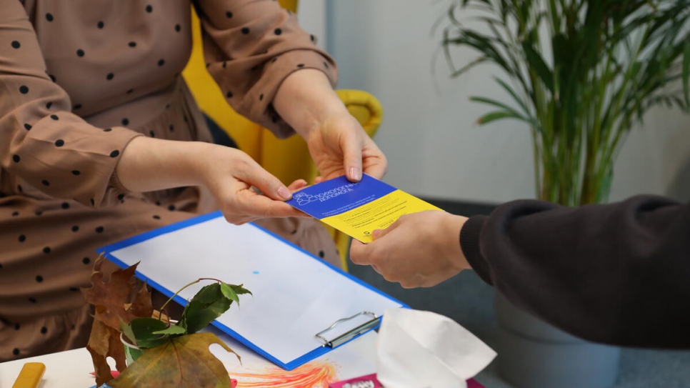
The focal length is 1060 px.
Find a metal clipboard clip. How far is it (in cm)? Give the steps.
Location: (349, 332)
Endpoints: (319, 341), (378, 317)
Span in the image = √((378 - 319)² + (341 - 317)²) = 64 px
Actual span ≈ 6.6 cm
Depth = focal length × actual span / span in the image = 1060 × 6.6 / 64 = 109.3 cm
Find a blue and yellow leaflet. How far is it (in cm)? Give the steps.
Location: (357, 205)
Endpoints: (287, 202), (440, 209)
Span in the image = √((440 - 287)² + (209 - 202)²) = 153 px
Actual span ≈ 16.5 cm
Depth = focal length × actual span / span in the image = 1060 × 16.5 / 153 = 114.3 cm
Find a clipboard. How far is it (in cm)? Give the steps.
Location: (273, 278)
Endpoints: (100, 248), (374, 327)
Span in the image = √((374 - 100)² + (327 - 248)²) = 285 px
Actual span ≈ 32.1 cm
Depth = focal length × actual span / span in the image = 1060 × 32.1 / 285 = 119.4 cm
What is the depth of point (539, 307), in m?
0.90
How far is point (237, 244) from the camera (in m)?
1.27
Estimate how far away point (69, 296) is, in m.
1.28
